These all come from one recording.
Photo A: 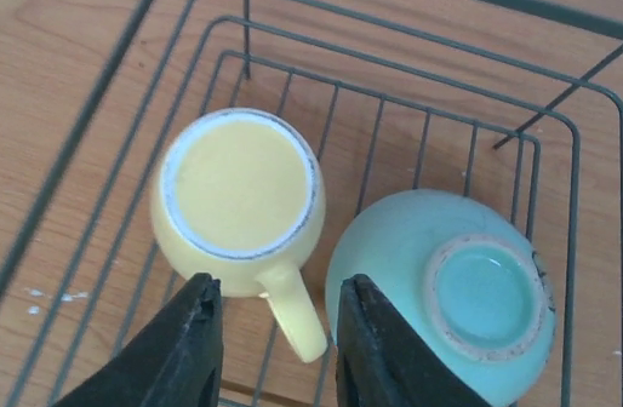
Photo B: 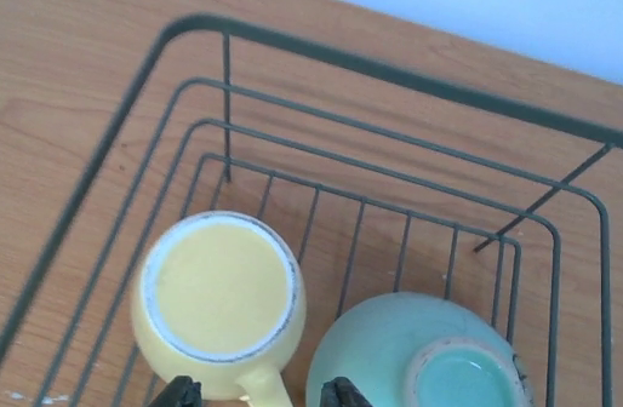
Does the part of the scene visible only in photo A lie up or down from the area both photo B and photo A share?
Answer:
down
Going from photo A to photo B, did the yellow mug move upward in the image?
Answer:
no
